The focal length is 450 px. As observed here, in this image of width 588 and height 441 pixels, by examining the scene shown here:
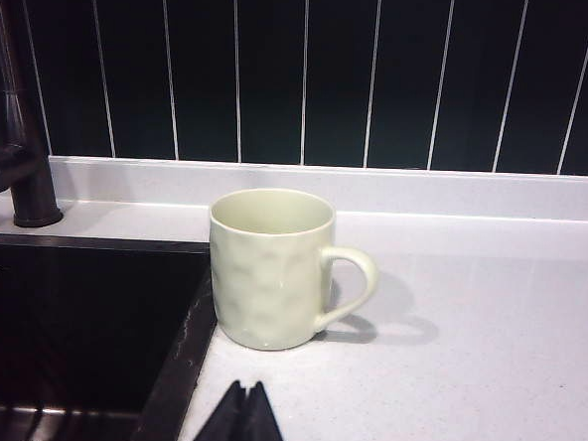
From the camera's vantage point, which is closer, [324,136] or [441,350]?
[441,350]

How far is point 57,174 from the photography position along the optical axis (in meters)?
0.561

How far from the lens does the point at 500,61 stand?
507 millimetres

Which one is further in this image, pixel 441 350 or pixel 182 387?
pixel 441 350

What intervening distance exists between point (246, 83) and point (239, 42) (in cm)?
4.5

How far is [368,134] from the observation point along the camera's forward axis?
0.542 meters

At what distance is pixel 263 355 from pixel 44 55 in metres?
0.436

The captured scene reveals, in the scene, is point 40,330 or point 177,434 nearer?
point 177,434

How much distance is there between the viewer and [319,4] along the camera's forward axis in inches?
19.27

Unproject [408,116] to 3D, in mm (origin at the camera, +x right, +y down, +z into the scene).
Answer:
(135, -122, 533)

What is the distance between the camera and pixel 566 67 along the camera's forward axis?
50.7 cm

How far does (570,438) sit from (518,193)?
1.150ft

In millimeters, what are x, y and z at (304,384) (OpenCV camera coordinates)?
(7, 105, 287)

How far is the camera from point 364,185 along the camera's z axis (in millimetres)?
551

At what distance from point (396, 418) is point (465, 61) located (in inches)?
15.92

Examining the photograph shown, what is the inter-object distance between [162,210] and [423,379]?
1.248 feet

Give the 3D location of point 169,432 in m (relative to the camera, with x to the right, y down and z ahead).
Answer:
(-0.069, 0.117, 0.250)

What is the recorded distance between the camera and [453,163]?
0.553 meters

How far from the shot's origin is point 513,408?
274mm

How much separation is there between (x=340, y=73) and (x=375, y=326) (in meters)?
0.301

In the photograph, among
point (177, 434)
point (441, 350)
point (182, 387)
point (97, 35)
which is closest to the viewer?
point (177, 434)

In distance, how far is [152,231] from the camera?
1.636ft

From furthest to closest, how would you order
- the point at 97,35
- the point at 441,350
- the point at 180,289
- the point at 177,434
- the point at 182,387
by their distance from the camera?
the point at 97,35
the point at 180,289
the point at 441,350
the point at 182,387
the point at 177,434
